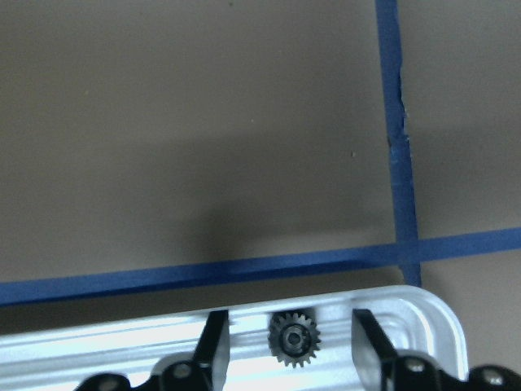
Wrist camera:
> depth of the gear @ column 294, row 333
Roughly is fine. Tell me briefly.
The gear @ column 294, row 333 lies at roughly 15cm from the camera.
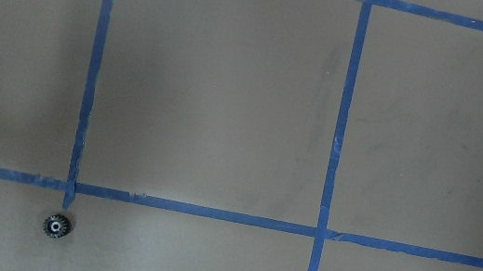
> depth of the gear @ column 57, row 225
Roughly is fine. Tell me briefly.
The gear @ column 57, row 225 lies at roughly 41cm from the camera.
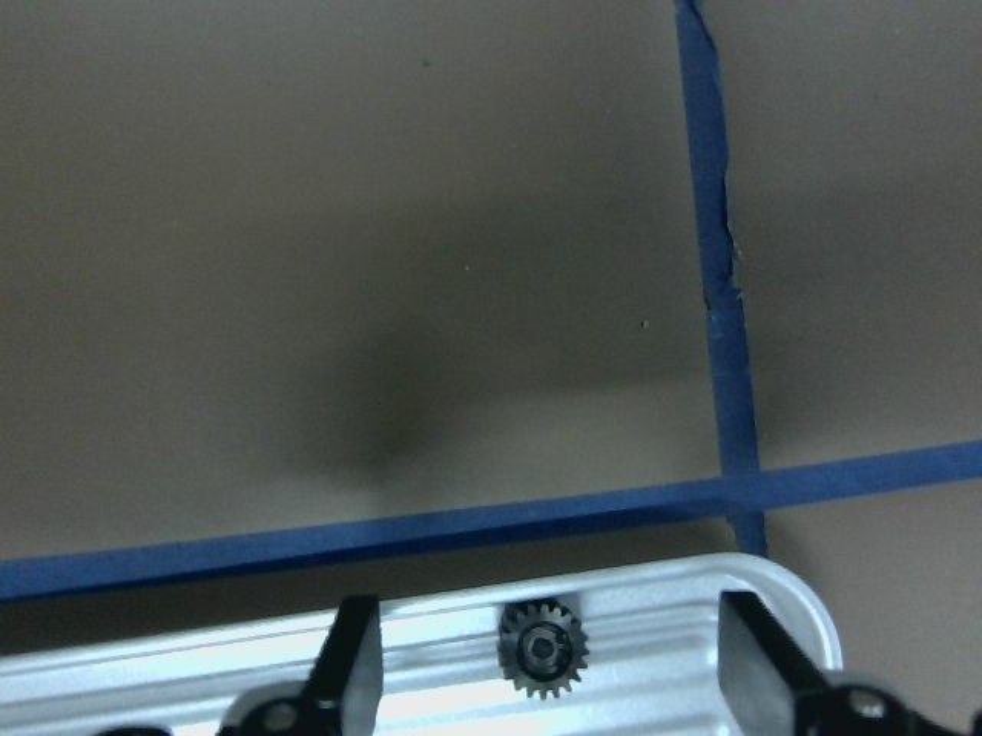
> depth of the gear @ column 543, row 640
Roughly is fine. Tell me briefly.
The gear @ column 543, row 640 lies at roughly 17cm from the camera.
